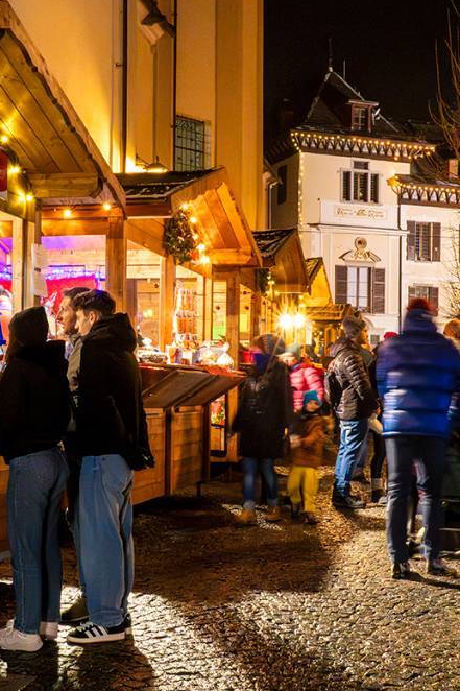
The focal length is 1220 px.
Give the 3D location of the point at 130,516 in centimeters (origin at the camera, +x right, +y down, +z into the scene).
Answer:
(-63, 107, 772)

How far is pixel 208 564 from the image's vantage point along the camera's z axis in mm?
10215

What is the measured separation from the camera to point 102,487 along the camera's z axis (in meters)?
7.48

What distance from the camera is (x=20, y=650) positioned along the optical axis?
22.9 ft

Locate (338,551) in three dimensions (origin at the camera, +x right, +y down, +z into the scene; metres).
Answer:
(0.97, 1.84, 11.14)

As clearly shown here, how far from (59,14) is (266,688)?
45.8ft

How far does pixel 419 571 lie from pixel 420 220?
57.7 meters

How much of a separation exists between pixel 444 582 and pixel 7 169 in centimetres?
510

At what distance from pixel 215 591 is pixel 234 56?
20.3 meters

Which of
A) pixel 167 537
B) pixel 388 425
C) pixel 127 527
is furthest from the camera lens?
pixel 167 537

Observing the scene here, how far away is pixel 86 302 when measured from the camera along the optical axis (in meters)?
7.67

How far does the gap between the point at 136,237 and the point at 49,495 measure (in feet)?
28.1

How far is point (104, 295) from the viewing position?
25.2 ft

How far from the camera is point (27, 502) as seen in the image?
7.03 m

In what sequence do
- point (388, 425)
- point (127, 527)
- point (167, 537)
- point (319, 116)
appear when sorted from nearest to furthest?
point (127, 527) → point (388, 425) → point (167, 537) → point (319, 116)

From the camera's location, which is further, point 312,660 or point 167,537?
point 167,537

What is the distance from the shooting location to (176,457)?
15.3 m

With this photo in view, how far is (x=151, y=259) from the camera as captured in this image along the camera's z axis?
19276 mm

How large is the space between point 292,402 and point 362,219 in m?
52.7

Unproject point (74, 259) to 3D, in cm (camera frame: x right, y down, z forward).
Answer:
(-212, -118, 1652)

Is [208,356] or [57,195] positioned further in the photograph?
[208,356]

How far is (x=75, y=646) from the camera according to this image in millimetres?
7191
